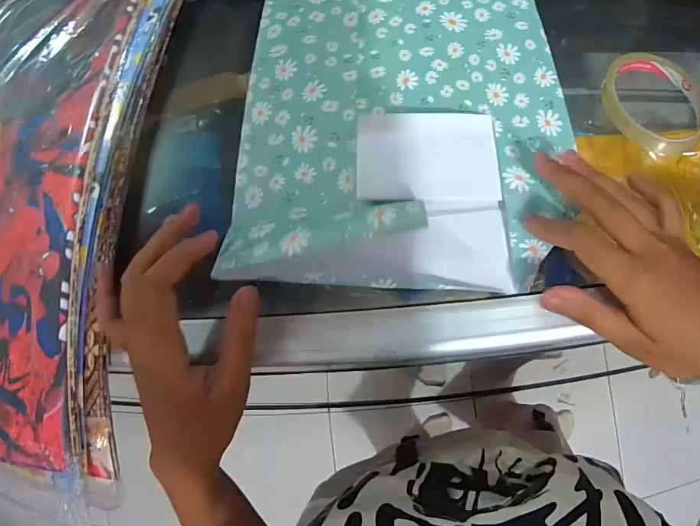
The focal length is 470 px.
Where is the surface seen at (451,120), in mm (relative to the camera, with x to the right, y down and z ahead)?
(63, -90, 284)

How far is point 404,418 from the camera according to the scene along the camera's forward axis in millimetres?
1239

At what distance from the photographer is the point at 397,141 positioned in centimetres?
28.2

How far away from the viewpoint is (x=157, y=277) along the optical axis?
0.21m

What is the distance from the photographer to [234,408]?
0.24 meters

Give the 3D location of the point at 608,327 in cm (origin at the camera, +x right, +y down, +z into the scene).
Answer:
(12.7, 3.4, 20.9)

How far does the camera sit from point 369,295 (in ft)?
1.24

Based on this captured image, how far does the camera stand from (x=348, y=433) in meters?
1.25

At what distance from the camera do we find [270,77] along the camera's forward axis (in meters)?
0.33

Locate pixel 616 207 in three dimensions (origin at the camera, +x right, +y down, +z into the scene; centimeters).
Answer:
(13.6, -2.8, 21.3)

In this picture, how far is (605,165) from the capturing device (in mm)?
444

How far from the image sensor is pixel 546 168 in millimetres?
239
